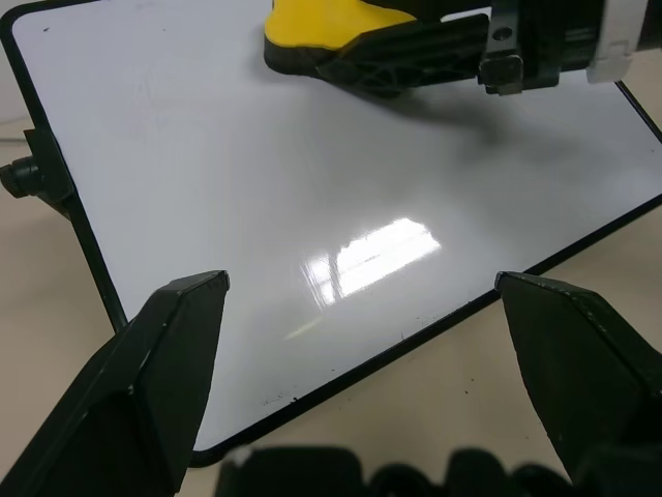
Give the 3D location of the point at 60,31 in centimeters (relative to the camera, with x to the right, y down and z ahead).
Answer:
(-11.7, -9.5, 17.4)

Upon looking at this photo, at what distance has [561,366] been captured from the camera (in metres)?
0.08

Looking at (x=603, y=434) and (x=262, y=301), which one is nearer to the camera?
(x=603, y=434)

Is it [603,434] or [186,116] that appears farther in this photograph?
[186,116]

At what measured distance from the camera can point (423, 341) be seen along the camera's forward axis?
0.528 ft

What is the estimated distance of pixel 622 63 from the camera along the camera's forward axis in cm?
14.2

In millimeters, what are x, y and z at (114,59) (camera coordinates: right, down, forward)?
(-94, -83, 175)

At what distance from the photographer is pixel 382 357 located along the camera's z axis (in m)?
0.16

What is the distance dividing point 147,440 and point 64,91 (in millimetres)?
163

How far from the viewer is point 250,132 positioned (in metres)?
0.18

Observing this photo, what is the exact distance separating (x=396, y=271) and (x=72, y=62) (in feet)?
0.54

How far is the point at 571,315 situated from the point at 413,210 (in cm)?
10.9

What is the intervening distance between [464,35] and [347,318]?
0.382 feet

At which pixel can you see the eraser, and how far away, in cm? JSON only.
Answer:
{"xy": [311, 37], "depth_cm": 17.4}

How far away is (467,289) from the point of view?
172 mm

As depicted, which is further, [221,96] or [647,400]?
[221,96]

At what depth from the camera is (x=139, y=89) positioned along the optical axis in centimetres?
17.2

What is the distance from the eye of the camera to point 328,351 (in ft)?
0.51
